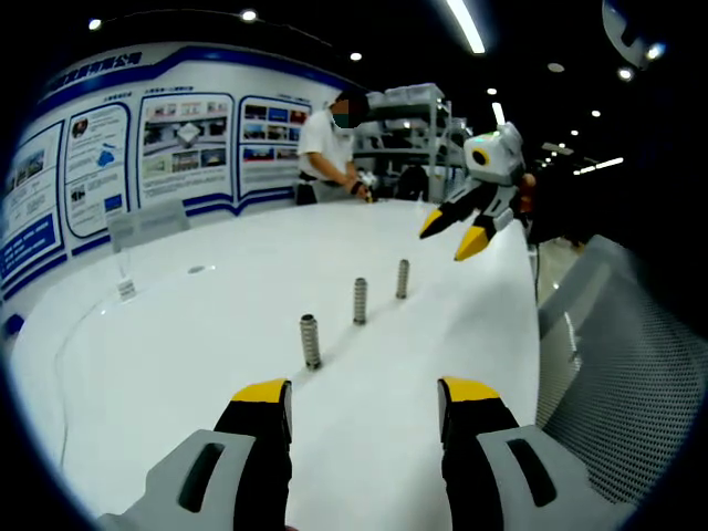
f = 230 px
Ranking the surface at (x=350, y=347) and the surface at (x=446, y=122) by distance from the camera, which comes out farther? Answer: surface at (x=446, y=122)
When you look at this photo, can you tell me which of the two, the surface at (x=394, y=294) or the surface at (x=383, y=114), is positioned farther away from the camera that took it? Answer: surface at (x=383, y=114)
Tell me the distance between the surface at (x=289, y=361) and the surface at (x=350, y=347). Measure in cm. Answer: 6.6
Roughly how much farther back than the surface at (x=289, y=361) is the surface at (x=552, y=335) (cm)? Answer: 3.3
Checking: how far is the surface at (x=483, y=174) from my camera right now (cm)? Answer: 27.3
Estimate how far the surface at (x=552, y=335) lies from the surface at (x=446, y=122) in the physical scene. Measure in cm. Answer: 291.3
